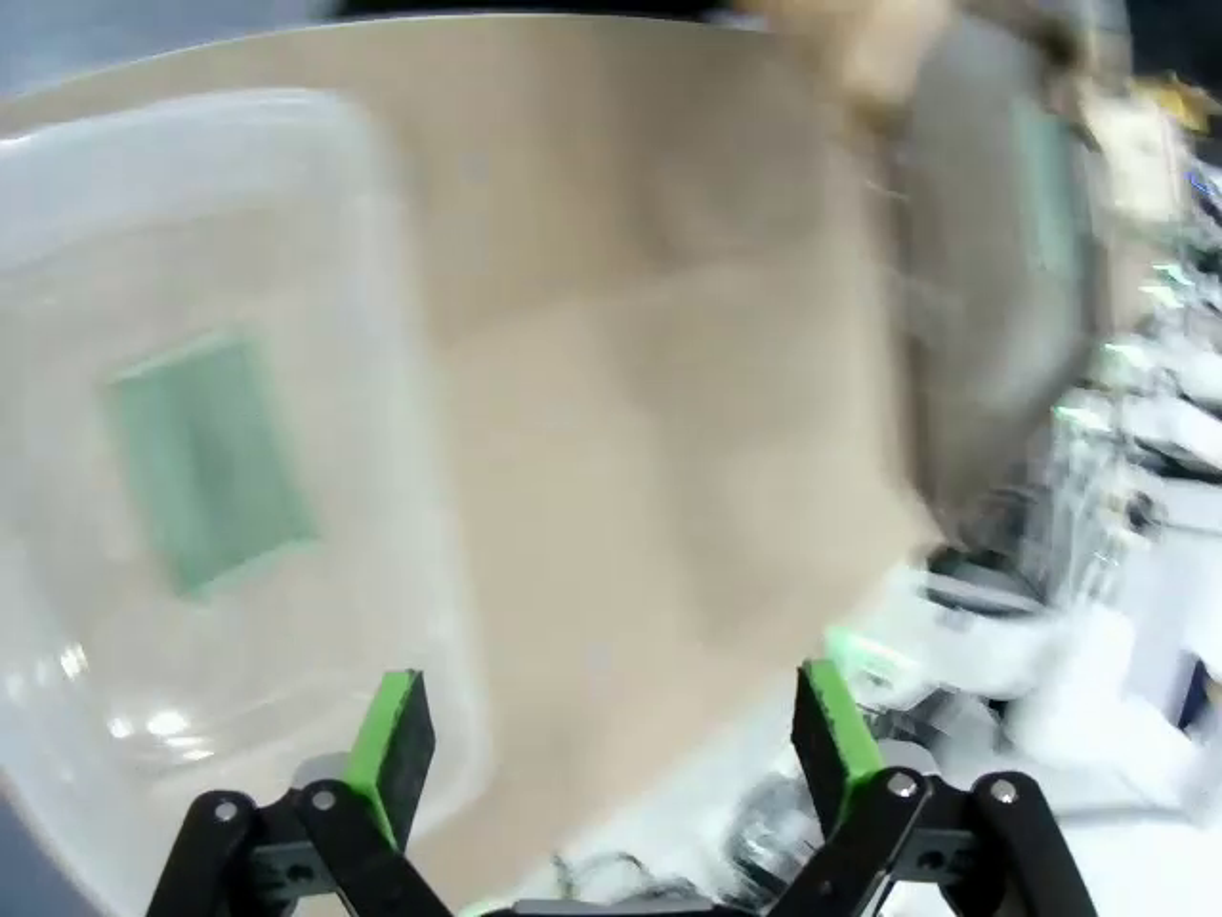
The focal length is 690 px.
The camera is 355 millimetres above the table.
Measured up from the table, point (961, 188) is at 206 millimetres.
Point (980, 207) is 208 millimetres above the table.
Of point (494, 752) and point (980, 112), point (980, 112) is higher.
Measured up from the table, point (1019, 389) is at 217 millimetres.
